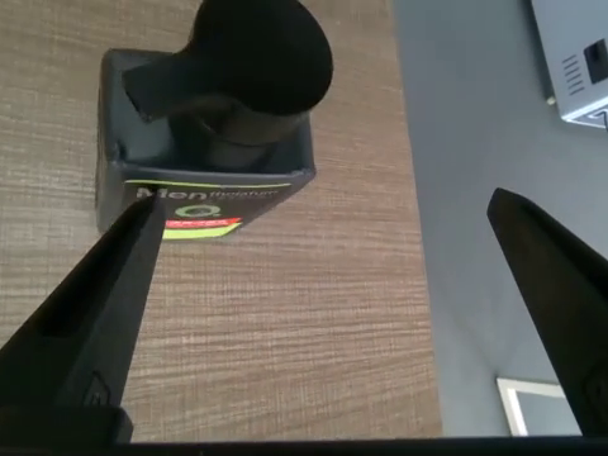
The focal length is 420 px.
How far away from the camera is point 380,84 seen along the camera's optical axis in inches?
11.58

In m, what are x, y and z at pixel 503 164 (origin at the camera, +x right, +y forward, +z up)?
(0.746, 1.554, 0.240)

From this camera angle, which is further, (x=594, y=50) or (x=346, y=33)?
(x=594, y=50)

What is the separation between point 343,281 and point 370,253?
0.091ft

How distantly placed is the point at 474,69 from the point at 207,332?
5.537 ft

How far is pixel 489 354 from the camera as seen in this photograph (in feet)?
4.311

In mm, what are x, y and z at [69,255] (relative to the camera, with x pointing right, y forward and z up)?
(-104, 178, -12)

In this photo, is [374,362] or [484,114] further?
[484,114]

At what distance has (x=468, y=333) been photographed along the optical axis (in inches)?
50.63

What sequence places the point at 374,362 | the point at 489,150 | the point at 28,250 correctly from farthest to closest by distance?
the point at 489,150 → the point at 374,362 → the point at 28,250

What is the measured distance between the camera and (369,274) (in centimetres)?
25.4

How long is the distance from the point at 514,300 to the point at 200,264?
1469mm

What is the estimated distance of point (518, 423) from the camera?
4.232 feet

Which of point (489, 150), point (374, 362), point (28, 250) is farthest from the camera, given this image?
point (489, 150)

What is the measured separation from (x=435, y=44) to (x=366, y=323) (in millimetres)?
1528

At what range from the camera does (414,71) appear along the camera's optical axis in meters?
1.431

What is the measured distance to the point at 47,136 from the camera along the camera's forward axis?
185 mm

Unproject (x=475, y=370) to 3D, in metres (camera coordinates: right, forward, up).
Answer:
(0.526, 1.273, -0.436)

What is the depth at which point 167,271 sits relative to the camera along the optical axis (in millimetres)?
197

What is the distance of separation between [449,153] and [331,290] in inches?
51.54

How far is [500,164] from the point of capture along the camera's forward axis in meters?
1.546

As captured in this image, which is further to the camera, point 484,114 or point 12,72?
point 484,114

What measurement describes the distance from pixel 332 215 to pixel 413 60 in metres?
1.373
